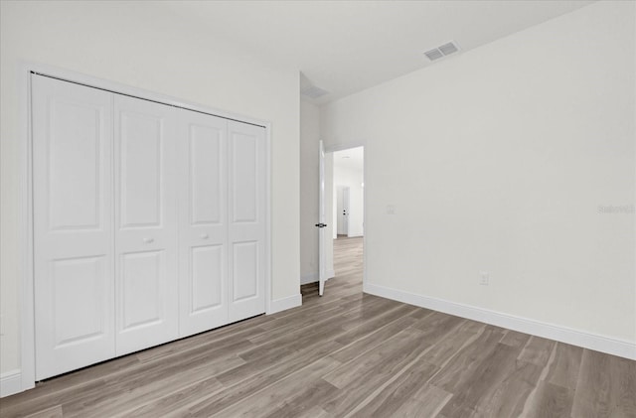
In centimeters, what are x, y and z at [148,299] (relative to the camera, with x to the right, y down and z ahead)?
(-148, 79, 246)

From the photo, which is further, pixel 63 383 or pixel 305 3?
pixel 305 3

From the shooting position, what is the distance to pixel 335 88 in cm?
423

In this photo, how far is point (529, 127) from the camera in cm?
282

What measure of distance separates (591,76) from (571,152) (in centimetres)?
66

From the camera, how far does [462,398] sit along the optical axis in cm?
183

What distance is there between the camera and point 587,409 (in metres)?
1.74

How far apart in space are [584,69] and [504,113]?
0.66 metres

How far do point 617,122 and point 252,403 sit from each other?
3596 millimetres

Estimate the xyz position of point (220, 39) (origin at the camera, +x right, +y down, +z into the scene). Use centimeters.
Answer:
(-101, -176, 291)

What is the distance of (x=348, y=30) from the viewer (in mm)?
2838

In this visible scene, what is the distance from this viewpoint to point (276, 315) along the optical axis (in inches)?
129

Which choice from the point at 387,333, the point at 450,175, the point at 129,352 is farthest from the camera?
the point at 450,175

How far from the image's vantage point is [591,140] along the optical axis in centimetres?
250

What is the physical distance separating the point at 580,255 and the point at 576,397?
127 cm

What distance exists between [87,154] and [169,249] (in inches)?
38.7

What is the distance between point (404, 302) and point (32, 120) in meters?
4.08

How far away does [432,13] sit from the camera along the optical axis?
2592 millimetres

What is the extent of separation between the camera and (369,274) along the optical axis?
420cm

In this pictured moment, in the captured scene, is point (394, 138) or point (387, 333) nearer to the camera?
point (387, 333)

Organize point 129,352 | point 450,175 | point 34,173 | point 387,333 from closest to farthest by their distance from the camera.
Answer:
point 34,173 < point 129,352 < point 387,333 < point 450,175

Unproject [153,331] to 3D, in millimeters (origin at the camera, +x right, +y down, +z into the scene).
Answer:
(-1448, 1076, 2477)

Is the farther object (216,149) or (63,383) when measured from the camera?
(216,149)
